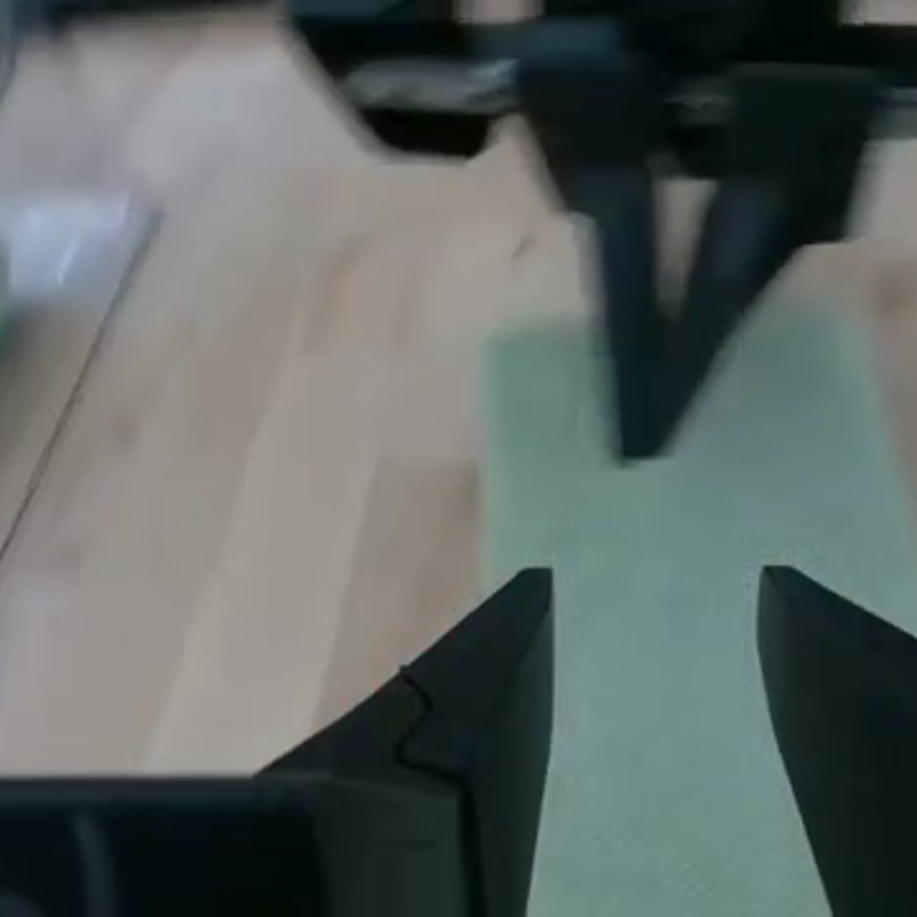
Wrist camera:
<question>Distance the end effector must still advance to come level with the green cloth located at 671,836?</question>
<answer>5.5 cm in the pointing direction.</answer>
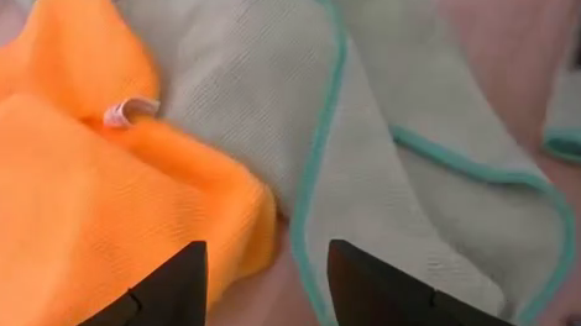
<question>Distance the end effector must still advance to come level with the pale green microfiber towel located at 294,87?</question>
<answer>9.7 cm in the pointing direction.</answer>
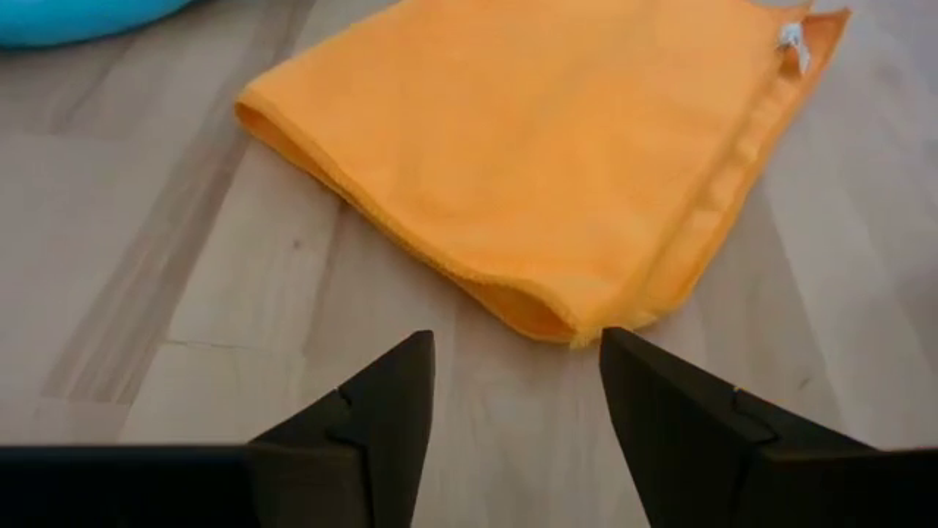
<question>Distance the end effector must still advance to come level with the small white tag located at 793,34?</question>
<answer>21.8 cm in the pointing direction.</answer>
